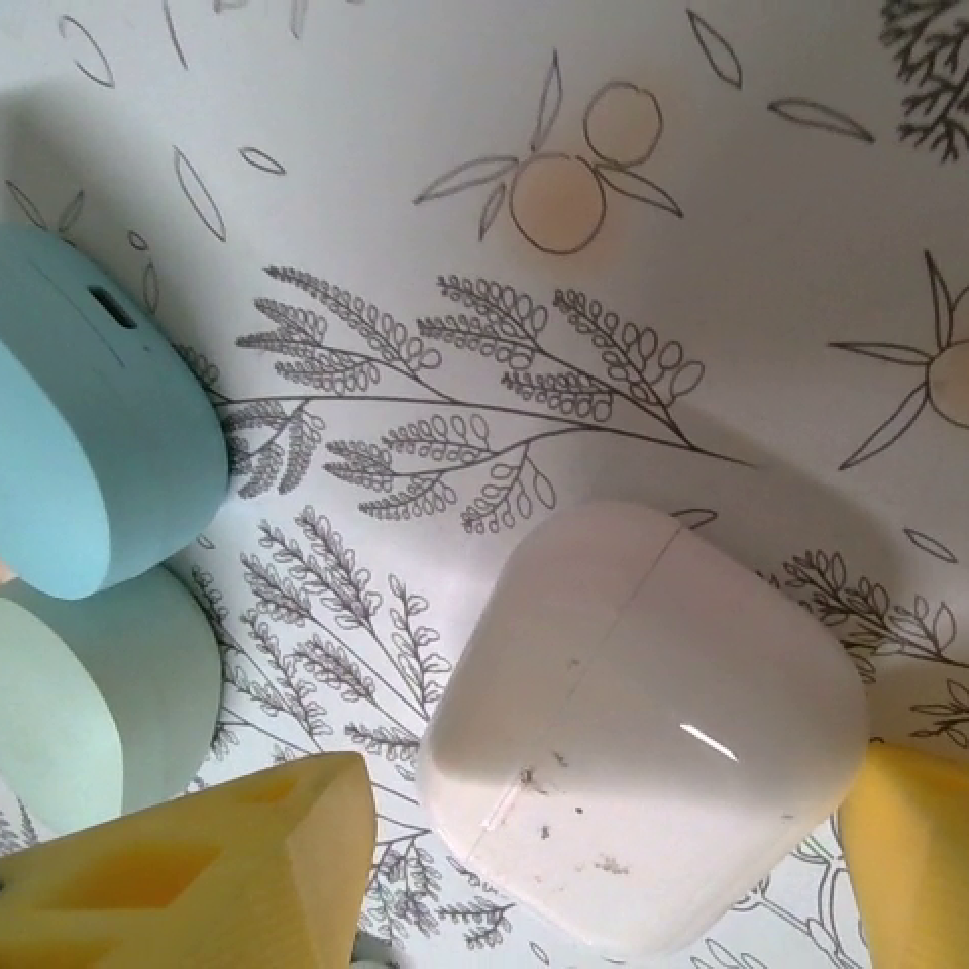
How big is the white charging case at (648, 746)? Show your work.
Actual size ≈ 4.2 cm
Edges: (478, 628), (792, 846)
Size in the image = √((792 − 478)² + (846 − 628)²) = 382 px
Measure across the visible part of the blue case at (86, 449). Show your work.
Actual size ≈ 4.9 cm
Edges: (86, 259), (86, 594)
Size in the image = 594 − 259 = 335 px
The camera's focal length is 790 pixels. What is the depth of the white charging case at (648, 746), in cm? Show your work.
Depth = focal length × actual size / size in the image = 790 × 4.2 / 382 = 8.7 cm
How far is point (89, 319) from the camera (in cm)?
10.9
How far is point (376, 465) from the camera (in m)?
0.112
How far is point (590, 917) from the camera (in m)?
0.097
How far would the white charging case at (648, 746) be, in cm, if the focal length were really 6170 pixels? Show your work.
Depth = focal length × actual size / size in the image = 6170 × 4.2 / 382 = 67.8 cm
